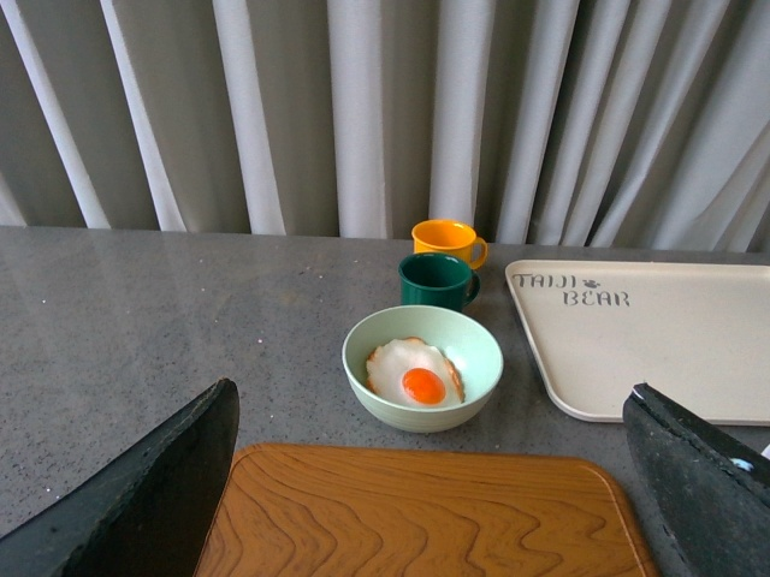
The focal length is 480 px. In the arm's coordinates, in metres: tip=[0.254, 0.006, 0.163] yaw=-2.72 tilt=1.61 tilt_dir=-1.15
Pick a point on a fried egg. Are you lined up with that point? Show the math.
Fried egg: pixel (410, 373)
Where the gripper would land if it went straight down: below the image
Error right in the image ≈ 0.019 m
Error up in the image ≈ 0.253 m
Image right, in the arm's axes = (cos(yaw), sin(yaw)) = (cos(-2.72), sin(-2.72)) = (-0.912, -0.409)
Image up, in the arm's axes = (-sin(yaw), cos(yaw)) = (0.409, -0.912)
Move = error right × image right + error up × image up = 0.019 × (-0.912, -0.409) + 0.253 × (0.409, -0.912) = (0.086, -0.239) m
New position = tip + move = (0.254, 0.006) + (0.086, -0.239) = (0.340, -0.233) m
Length of the move = √(0.086² + (-0.239)²) = 0.254 m
Lined up (within 0.02 m)? 0.254 ≥ 0.02, so no
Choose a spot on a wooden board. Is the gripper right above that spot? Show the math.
Wooden board: pixel (306, 510)
Where the gripper would land if it went straight down: below the image
Error right in the image ≈ -0.054 m
Error up in the image ≈ 0.135 m
Image right, in the arm's axes = (cos(yaw), sin(yaw)) = (cos(-2.72), sin(-2.72)) = (-0.912, -0.409)
Image up, in the arm's axes = (-sin(yaw), cos(yaw)) = (0.409, -0.912)
Move = error right × image right + error up × image up = -0.054 × (-0.912, -0.409) + 0.135 × (0.409, -0.912) = (0.104, -0.101) m
New position = tip + move = (0.254, 0.006) + (0.104, -0.101) = (0.358, -0.095) m
Length of the move = √(0.104² + (-0.101)²) = 0.145 m
Lined up (within 0.02 m)? 0.145 ≥ 0.02, so no
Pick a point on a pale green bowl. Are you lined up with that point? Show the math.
Pale green bowl: pixel (466, 343)
Where the gripper would land if it went straight down: below the image
Error right in the image ≈ 0.070 m
Error up in the image ≈ 0.284 m
Image right, in the arm's axes = (cos(yaw), sin(yaw)) = (cos(-2.72), sin(-2.72)) = (-0.912, -0.409)
Image up, in the arm's axes = (-sin(yaw), cos(yaw)) = (0.409, -0.912)
Move = error right × image right + error up × image up = 0.070 × (-0.912, -0.409) + 0.284 × (0.409, -0.912) = (0.052, -0.288) m
New position = tip + move = (0.254, 0.006) + (0.052, -0.288) = (0.306, -0.282) m
Length of the move = √(0.052² + (-0.288)²) = 0.293 m
Lined up (within 0.02 m)? 0.293 ≥ 0.02, so no
